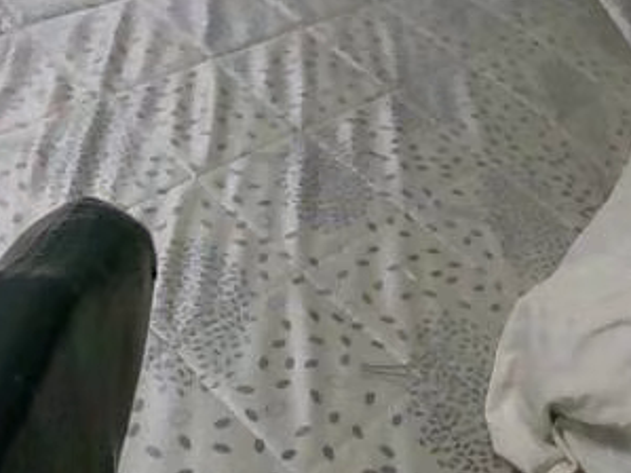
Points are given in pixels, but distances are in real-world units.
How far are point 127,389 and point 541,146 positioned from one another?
628 mm

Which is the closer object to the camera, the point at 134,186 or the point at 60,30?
the point at 134,186

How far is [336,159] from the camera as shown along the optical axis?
61.8 centimetres

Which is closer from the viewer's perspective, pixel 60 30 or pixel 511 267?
pixel 511 267

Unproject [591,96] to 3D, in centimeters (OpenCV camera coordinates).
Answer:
(24.7, -12.5, 75.1)

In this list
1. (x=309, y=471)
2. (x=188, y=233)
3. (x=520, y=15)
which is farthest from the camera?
(x=520, y=15)

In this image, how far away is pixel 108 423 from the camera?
0.284 feet

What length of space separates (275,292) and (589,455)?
0.20 m

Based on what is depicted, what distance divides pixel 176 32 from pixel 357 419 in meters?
0.36

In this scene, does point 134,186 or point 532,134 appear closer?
point 134,186

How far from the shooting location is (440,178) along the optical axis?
24.74 inches

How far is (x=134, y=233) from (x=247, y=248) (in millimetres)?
445

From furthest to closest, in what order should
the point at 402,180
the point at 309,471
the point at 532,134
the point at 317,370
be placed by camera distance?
the point at 532,134
the point at 402,180
the point at 317,370
the point at 309,471

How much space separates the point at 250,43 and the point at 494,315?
302mm

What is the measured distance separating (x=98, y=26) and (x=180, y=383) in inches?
12.82

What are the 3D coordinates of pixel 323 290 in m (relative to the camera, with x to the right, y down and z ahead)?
(0.006, 0.033, 0.533)

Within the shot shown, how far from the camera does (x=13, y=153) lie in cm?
55.7

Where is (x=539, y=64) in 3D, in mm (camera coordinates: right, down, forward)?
(204, -156, 765)

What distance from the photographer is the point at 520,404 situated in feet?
1.54

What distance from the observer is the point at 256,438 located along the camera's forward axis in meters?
0.46

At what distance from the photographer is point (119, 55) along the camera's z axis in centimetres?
64.5

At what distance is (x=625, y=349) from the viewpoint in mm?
435

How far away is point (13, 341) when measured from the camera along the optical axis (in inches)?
2.73
